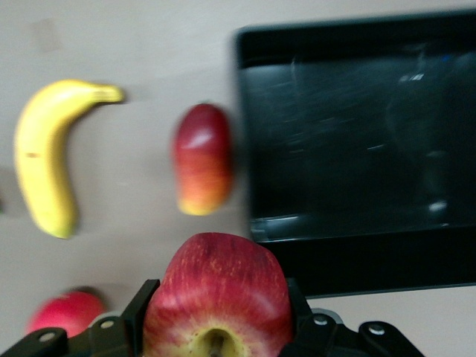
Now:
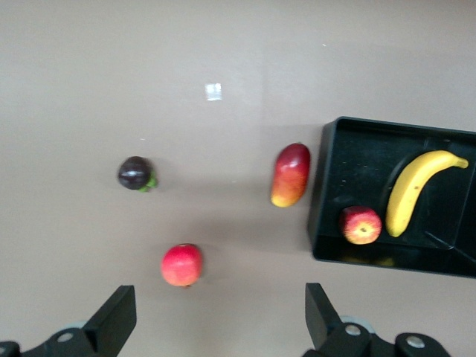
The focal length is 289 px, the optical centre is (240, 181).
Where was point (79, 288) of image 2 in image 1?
out of view
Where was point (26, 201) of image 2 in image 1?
out of view
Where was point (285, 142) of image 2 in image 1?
[187, 103]
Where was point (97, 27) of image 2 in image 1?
out of view
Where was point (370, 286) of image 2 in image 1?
[362, 304]
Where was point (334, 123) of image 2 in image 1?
[235, 47]
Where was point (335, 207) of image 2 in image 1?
[290, 198]
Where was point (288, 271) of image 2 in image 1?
hidden
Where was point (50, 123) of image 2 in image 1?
out of view
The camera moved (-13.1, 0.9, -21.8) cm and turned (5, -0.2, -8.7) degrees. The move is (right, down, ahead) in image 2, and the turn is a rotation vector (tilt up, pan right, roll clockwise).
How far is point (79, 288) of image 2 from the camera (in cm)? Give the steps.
Match in image 1: out of view, so can't triangulate
Depth ≈ 61.7 cm
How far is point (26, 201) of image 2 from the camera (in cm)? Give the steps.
Match in image 1: out of view, so can't triangulate
Depth ≈ 58.2 cm
